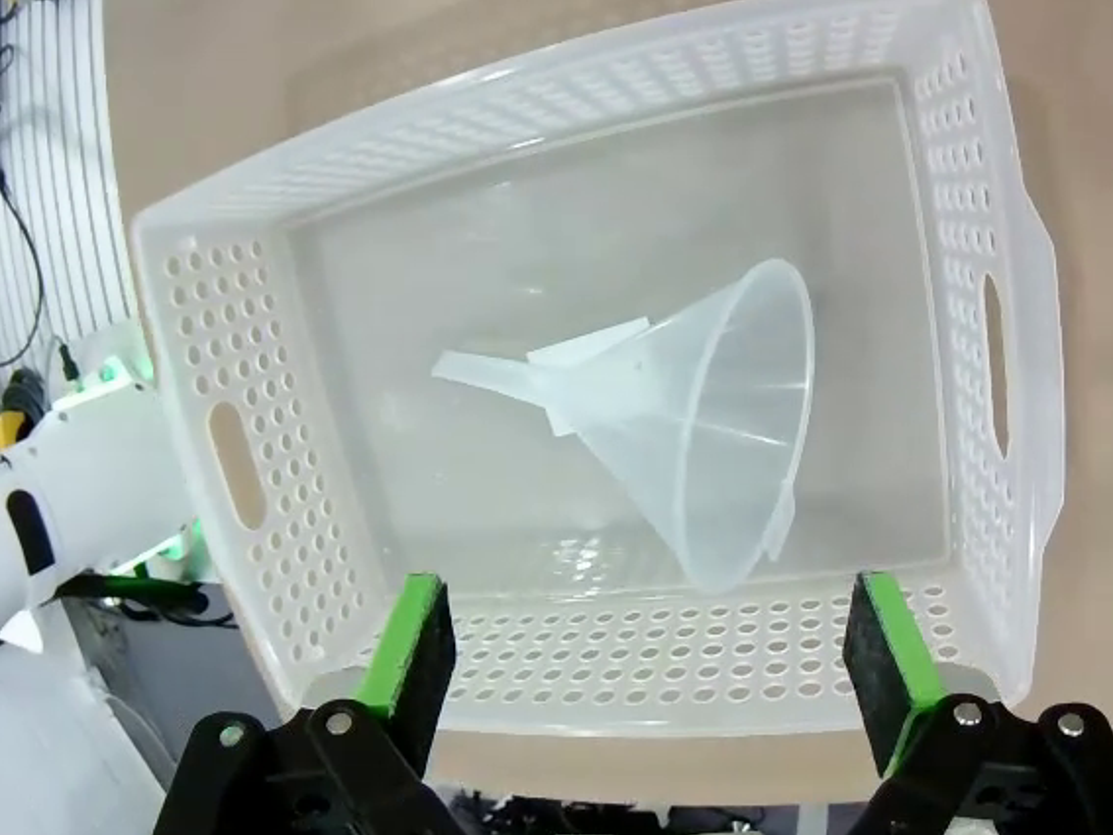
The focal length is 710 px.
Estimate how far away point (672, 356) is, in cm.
26.3
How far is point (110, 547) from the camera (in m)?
0.428
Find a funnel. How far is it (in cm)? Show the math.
Pixel: (703, 419)
Edges: (618, 327), (691, 582)
Size in the image = √((691 − 618)² + (582 − 327)²) = 265 px
Real size ≈ 10.8 cm
Depth = focal length × real size ÷ size in the image = 710 × 10.8 ÷ 265 = 28.9 cm
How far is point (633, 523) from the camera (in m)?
0.286
